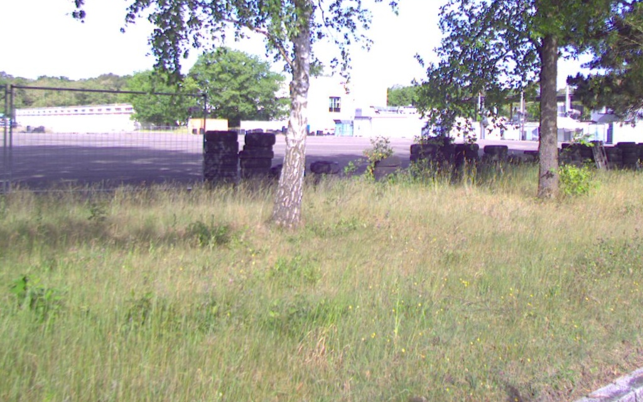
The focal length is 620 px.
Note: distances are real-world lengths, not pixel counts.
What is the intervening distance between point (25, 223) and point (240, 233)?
2.28 meters

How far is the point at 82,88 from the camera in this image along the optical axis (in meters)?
11.4

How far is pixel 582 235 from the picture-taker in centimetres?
693

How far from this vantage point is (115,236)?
6.89 m

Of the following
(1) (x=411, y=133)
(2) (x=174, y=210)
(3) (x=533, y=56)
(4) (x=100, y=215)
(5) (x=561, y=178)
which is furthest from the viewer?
(1) (x=411, y=133)

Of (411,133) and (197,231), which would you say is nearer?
(197,231)

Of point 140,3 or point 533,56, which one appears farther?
point 533,56

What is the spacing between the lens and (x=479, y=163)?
13843 millimetres

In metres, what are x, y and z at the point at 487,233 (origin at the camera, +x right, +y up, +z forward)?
(1.90, -0.36, 7.13)

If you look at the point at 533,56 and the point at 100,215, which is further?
the point at 533,56

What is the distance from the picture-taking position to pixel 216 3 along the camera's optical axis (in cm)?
826

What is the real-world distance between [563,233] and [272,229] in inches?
134

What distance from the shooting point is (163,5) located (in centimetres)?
748

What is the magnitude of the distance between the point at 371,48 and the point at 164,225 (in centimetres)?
456

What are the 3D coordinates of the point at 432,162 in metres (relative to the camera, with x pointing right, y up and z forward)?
(2.13, 0.72, 11.85)

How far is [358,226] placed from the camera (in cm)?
734

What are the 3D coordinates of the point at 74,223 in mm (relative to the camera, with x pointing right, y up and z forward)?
(-2786, -240, 7193)

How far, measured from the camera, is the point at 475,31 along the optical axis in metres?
11.3

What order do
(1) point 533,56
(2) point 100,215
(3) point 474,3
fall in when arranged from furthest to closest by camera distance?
(3) point 474,3
(1) point 533,56
(2) point 100,215

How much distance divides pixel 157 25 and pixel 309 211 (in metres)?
2.91

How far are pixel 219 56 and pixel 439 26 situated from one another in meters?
6.86

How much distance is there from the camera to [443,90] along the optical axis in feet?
43.5

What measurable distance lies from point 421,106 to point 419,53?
1.55 meters
